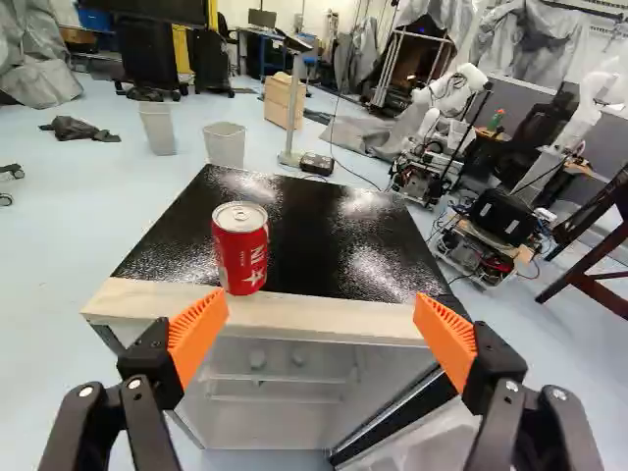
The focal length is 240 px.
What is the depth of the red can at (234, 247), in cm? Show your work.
Actual size ~ 5.8 cm
Edges: (215, 249), (268, 246)
Size in pixels = sqrt((268 - 215)**2 + (249 - 246)**2) = 53 px
Depth = focal length * actual size / size in pixels = 240 * 5.8 / 53 = 26.3 cm
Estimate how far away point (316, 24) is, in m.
6.439
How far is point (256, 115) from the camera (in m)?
3.715
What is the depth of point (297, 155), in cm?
257.6
